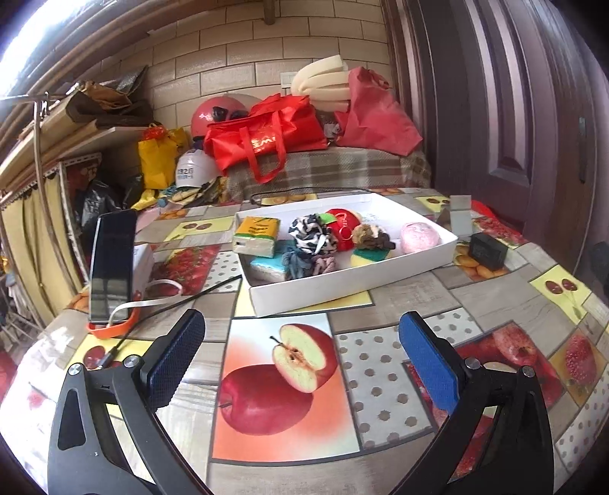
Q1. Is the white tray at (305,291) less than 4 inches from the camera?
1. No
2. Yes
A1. 1

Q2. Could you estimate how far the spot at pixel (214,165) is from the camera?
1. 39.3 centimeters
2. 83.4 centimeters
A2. 2

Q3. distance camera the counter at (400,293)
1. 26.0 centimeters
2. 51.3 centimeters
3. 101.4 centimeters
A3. 1

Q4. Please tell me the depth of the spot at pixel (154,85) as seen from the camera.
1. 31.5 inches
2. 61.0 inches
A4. 1

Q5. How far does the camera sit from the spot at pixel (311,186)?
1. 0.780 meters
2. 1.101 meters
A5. 1

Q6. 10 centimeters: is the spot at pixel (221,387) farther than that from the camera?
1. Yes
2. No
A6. 1

